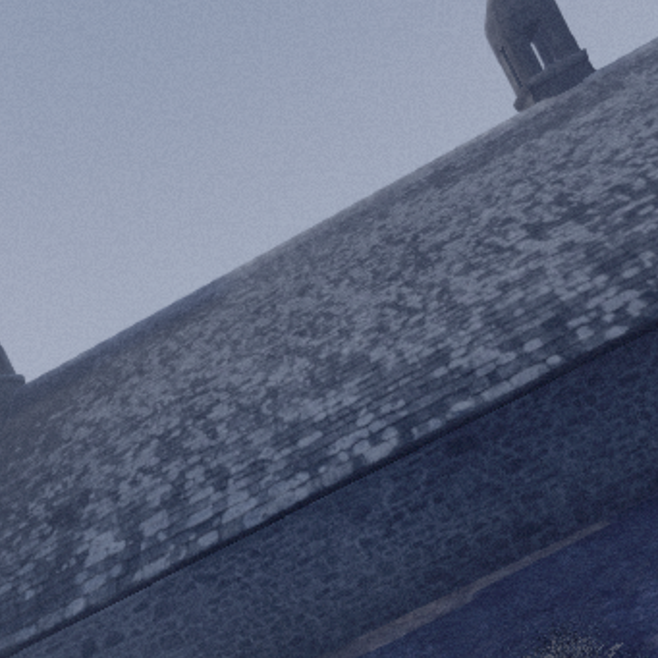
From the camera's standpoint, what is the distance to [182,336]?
1732 centimetres

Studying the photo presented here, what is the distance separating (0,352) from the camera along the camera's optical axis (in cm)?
1986

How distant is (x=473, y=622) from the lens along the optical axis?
367 inches

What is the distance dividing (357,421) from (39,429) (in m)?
9.72

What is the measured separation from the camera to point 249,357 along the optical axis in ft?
49.8

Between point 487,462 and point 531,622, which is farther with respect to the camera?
point 487,462

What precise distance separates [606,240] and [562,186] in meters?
2.67

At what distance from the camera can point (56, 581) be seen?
12402 millimetres

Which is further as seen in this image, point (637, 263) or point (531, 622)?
point (637, 263)

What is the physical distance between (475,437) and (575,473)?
77.1 inches

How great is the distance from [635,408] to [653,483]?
1.42 m

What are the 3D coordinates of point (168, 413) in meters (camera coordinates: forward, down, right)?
(14.94, 2.13, -3.88)

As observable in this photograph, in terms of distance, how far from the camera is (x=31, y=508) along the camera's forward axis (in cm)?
1450

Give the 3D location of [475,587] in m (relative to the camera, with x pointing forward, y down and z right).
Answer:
(10.69, 4.75, 2.69)

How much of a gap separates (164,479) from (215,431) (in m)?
1.51

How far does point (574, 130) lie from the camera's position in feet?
55.6

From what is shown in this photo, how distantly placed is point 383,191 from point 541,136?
176 inches

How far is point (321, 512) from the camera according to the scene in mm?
11425

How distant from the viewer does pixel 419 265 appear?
15161 mm

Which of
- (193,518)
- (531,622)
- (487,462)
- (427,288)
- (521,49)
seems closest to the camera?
(531,622)

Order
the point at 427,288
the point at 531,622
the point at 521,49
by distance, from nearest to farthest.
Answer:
the point at 531,622, the point at 427,288, the point at 521,49

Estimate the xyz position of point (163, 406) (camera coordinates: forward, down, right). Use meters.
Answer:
(15.26, 1.98, -4.10)

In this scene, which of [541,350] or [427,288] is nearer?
[541,350]
